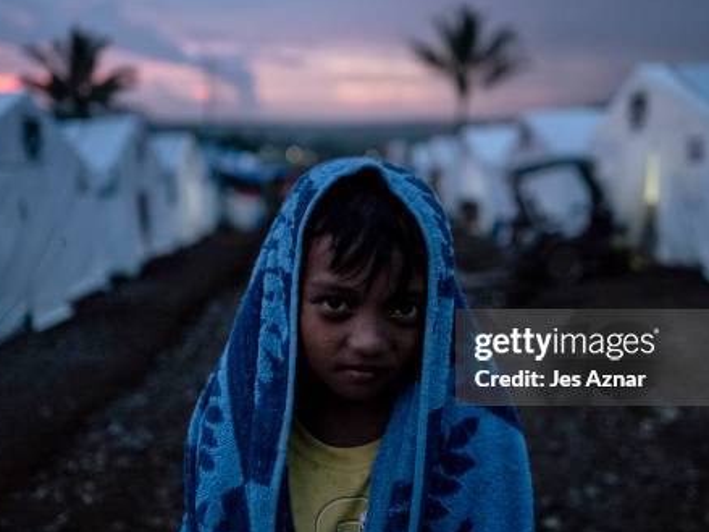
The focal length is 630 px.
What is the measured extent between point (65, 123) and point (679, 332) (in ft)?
59.1

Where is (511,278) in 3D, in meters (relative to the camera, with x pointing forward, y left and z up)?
(12.17, -3.03, -0.25)

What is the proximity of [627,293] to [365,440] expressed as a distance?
10.9 m

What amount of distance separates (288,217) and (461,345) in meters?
0.41

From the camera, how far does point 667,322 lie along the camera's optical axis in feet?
28.2

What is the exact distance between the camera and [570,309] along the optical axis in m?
9.93

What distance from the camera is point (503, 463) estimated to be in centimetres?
122

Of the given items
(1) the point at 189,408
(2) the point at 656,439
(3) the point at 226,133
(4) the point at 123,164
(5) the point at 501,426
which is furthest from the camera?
(3) the point at 226,133

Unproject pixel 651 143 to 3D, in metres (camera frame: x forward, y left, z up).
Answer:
(14.83, -7.07, 2.92)

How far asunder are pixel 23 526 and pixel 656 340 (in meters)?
6.72

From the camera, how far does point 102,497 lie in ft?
14.8

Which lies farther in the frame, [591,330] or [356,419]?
[591,330]

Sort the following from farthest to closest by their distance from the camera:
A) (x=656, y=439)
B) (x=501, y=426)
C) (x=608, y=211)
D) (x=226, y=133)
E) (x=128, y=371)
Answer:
(x=226, y=133) → (x=608, y=211) → (x=128, y=371) → (x=656, y=439) → (x=501, y=426)

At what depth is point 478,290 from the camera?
12077 mm

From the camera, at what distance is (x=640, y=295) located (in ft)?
35.5

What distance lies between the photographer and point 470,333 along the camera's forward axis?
1.26m

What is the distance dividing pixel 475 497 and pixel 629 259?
13234 millimetres

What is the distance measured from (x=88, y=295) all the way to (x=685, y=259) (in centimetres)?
1272

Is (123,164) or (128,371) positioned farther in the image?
(123,164)

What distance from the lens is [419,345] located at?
1198 millimetres

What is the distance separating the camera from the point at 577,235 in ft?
42.3

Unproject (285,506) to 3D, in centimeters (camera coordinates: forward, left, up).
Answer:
(119, 13, -45)

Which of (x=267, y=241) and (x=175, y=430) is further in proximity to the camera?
(x=175, y=430)
